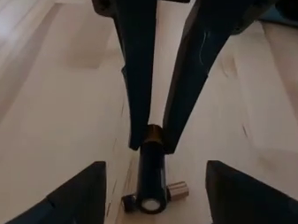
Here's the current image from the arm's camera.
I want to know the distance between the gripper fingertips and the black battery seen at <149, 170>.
4 millimeters
